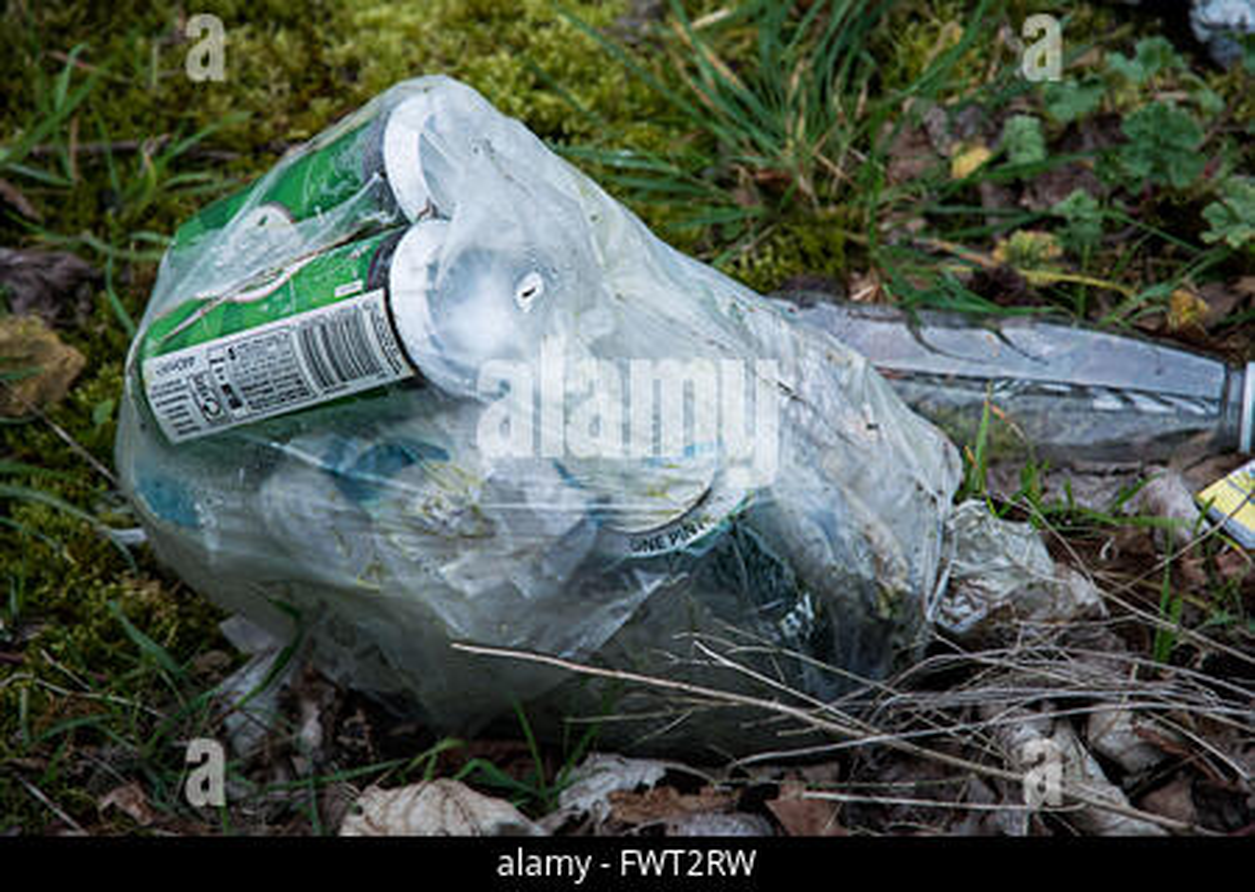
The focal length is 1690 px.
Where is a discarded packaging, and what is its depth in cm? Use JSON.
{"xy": [520, 447], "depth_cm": 69.0}
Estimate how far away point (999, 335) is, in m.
0.905
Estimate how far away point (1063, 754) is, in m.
0.738
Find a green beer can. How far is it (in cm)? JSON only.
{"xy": [283, 338], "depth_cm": 68.3}
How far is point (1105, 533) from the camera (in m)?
0.821
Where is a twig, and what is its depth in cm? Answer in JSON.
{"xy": [821, 723], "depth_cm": 69.3}
